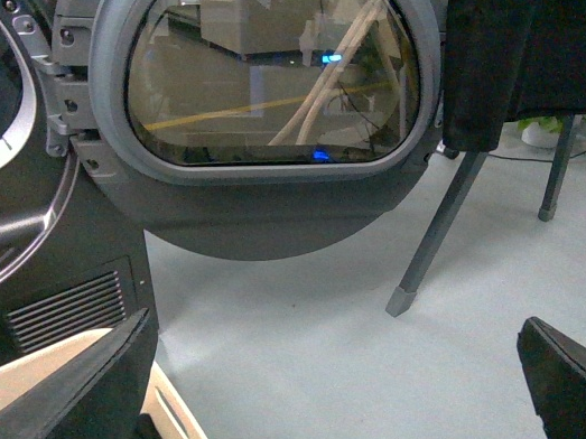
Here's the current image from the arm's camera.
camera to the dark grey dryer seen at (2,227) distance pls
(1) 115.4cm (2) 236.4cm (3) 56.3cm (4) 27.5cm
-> (3) 56.3cm
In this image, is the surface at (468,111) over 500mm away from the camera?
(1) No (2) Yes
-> (2) Yes
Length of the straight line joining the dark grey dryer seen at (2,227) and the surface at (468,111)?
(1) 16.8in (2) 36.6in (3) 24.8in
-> (3) 24.8in
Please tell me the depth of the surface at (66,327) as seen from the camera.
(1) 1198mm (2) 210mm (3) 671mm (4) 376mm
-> (3) 671mm
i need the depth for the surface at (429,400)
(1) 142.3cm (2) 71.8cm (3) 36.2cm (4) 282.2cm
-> (2) 71.8cm
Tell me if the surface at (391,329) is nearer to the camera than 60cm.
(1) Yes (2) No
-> (2) No
